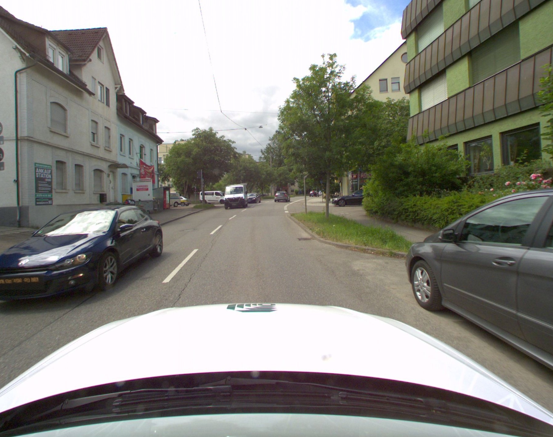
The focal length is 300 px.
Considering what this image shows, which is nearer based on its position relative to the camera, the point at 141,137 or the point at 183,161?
the point at 141,137

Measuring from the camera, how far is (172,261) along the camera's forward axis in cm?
664

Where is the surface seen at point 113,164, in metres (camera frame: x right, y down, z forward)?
(-11.54, -3.72, 19.70)

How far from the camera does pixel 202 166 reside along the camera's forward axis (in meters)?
32.4

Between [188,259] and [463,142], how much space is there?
465 inches

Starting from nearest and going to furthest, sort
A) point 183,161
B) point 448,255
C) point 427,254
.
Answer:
point 448,255
point 427,254
point 183,161

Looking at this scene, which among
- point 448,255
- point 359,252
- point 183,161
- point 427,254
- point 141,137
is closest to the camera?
point 448,255

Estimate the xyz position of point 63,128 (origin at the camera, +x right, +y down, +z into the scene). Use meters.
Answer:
(-11.65, -4.81, 14.73)

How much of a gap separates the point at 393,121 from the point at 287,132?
18.1m

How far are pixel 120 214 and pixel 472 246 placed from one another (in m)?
6.46

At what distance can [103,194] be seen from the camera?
18.8m

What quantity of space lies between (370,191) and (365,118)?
587 cm

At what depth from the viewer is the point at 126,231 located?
18.8ft

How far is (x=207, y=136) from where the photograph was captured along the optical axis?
33.4 m

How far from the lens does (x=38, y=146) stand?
42.2 feet

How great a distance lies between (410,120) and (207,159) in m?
22.0

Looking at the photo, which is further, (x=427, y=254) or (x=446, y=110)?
(x=446, y=110)

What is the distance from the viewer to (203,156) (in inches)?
1291

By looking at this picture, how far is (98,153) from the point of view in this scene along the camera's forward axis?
18436 millimetres

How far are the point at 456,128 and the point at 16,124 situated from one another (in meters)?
18.9

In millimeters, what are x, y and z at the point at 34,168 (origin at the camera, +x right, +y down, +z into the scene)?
(-11330, -2267, 12668)

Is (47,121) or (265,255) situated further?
(47,121)

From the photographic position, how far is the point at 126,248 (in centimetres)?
568
